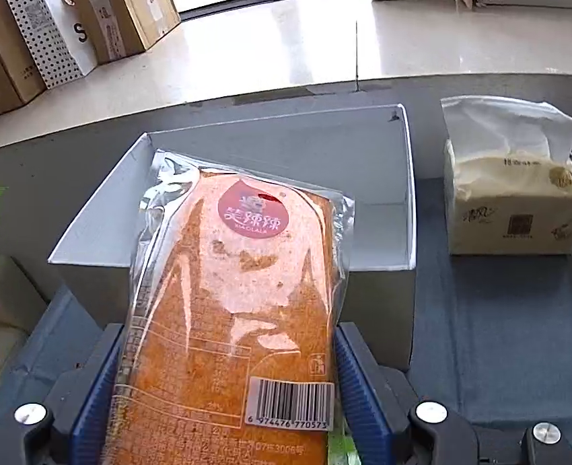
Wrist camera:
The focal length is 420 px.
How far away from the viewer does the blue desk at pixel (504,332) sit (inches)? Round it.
12
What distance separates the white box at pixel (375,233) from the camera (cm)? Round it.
42
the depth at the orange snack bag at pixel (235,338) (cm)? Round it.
11
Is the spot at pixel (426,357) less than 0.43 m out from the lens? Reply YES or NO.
YES
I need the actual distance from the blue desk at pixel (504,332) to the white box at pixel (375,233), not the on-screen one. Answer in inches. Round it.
7
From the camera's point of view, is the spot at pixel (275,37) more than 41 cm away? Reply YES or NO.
YES
